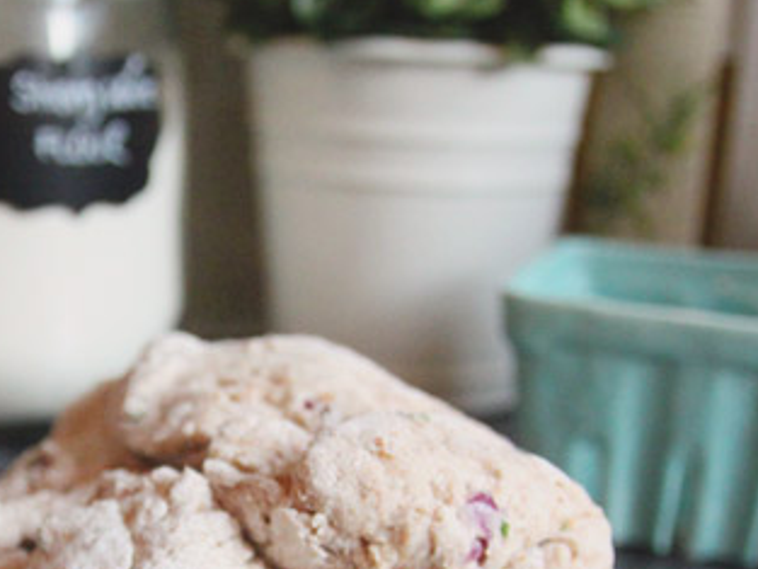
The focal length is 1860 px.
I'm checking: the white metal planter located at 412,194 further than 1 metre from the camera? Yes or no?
no
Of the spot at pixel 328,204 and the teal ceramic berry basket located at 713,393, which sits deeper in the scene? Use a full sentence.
Of the pair the spot at pixel 328,204 and the teal ceramic berry basket located at 713,393, the one farther out is the spot at pixel 328,204.
